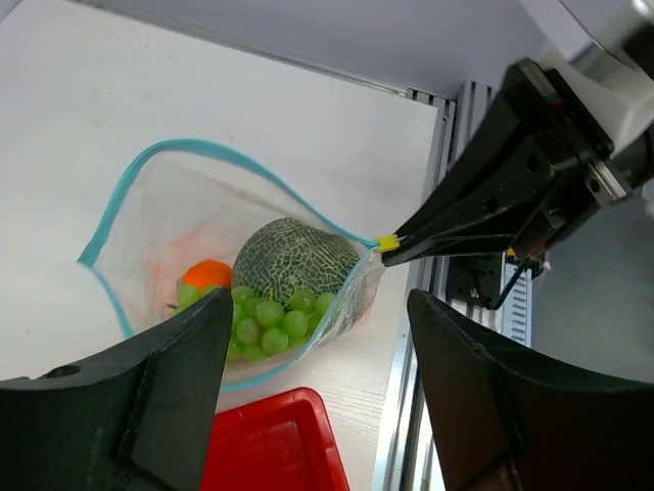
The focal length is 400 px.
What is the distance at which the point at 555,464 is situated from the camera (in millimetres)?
61

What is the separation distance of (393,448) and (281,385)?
14.4 cm

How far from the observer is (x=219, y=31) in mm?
727

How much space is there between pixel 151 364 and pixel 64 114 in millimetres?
629

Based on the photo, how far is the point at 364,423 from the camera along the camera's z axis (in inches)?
17.60

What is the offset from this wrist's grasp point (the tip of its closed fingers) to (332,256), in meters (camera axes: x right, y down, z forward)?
(0.005, -0.014, 0.167)

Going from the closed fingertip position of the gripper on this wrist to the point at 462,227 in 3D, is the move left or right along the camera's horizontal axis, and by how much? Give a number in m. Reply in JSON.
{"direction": "right", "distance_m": 0.076}

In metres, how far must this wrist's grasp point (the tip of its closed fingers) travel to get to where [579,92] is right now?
0.14

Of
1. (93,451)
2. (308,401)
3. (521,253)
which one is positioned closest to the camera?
(93,451)

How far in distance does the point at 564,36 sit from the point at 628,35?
0.02 m

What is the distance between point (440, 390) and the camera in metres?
0.11

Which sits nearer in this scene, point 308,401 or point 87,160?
point 308,401

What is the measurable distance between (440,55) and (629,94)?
60.9 centimetres

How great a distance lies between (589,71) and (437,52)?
0.62m

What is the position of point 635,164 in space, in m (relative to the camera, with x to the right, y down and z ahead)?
(0.154, -0.043, 0.198)

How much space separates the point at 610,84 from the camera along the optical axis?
5.44 inches

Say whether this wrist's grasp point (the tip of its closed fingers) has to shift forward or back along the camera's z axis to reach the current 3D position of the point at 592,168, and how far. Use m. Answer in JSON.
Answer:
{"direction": "forward", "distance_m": 0.022}

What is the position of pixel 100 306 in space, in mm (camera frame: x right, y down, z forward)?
(-265, 66, 460)

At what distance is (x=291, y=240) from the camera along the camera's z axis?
0.32 meters

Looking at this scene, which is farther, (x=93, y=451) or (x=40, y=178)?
(x=40, y=178)

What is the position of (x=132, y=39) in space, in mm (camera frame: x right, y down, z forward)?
(-320, -342, 642)

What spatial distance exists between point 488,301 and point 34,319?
1.797 feet

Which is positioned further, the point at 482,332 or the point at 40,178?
the point at 40,178

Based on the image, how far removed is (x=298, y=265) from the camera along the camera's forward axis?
31.4 cm

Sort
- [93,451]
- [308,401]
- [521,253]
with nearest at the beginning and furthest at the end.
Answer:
1. [93,451]
2. [521,253]
3. [308,401]

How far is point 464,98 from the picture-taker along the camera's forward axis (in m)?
0.69

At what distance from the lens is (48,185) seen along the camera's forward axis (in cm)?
51.4
